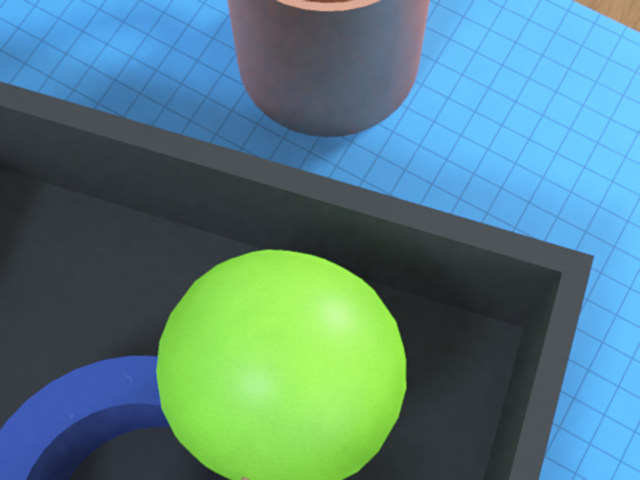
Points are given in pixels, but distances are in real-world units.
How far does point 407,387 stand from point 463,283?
0.159 feet

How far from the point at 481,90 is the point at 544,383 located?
0.159m

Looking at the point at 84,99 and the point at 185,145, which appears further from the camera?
the point at 84,99

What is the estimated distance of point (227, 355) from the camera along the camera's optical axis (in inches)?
11.28

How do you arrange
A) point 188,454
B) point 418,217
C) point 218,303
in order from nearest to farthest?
point 218,303, point 418,217, point 188,454

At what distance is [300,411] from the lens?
0.933 ft

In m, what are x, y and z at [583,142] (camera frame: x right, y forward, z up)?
(0.110, 0.439, 0.041)

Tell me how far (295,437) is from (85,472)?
0.138 m

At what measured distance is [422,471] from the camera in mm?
393

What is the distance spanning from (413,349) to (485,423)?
1.53 inches

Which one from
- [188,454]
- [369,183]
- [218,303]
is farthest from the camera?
[369,183]

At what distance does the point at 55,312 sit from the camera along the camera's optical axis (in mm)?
414

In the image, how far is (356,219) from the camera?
0.357 m

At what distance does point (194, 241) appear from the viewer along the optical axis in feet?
1.388

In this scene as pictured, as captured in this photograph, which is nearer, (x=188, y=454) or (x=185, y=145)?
(x=185, y=145)

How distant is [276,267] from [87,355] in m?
0.137

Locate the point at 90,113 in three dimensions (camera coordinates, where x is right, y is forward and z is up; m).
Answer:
(-0.079, 0.362, 0.043)

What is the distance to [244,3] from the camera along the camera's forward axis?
0.368 meters

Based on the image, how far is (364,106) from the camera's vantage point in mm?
420

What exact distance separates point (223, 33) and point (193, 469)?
186 mm

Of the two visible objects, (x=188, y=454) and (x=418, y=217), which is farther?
(x=188, y=454)

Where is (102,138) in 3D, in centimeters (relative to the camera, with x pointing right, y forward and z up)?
(-7.4, 36.2, 3.5)

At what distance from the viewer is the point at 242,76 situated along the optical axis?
44.1cm
